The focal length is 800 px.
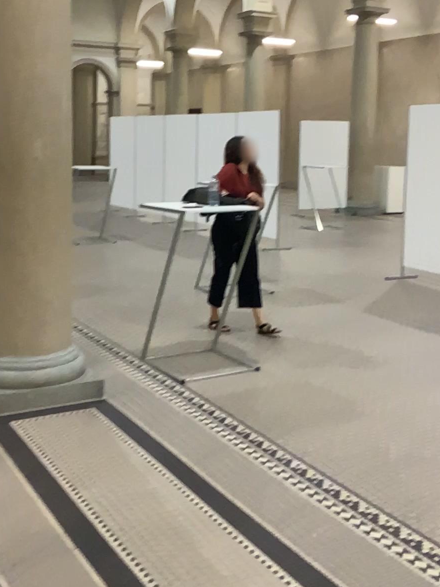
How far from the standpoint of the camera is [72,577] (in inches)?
114

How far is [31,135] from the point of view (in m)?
4.40

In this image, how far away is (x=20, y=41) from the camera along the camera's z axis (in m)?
4.30

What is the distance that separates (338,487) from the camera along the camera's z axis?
12.1 ft

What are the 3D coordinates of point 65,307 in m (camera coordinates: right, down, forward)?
(-0.91, 0.08, 4.72)

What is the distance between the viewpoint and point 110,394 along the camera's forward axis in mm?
4805

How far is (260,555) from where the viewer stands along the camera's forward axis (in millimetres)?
3093

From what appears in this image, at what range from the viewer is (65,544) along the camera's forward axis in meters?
3.13

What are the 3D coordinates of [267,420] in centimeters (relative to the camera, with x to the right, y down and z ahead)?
(26, 69, 450)

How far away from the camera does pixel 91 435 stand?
4178 mm

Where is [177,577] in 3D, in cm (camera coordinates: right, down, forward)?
(-15, 99, 293)

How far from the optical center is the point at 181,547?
3.13 metres
